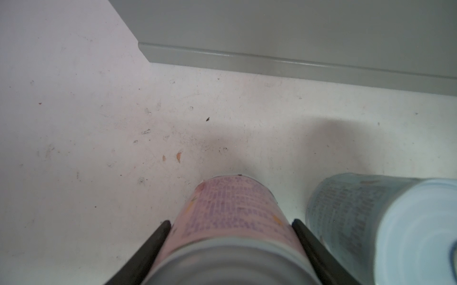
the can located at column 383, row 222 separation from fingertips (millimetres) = 75
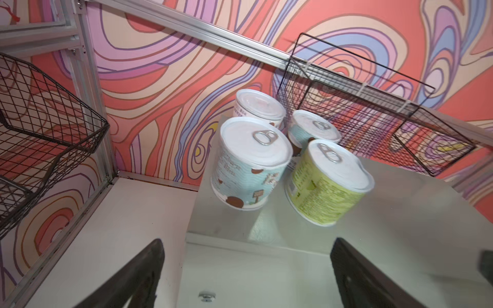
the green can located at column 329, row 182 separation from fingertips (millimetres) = 111
